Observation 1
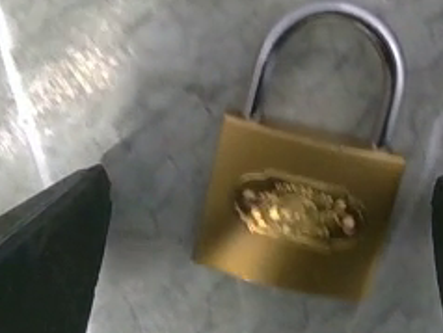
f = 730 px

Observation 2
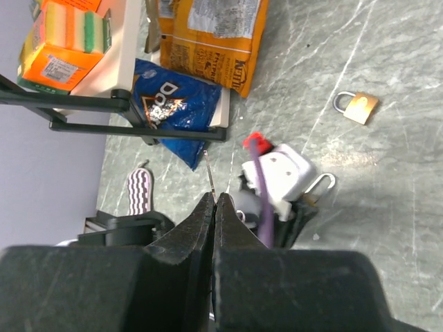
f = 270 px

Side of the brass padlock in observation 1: right.
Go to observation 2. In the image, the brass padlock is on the right.
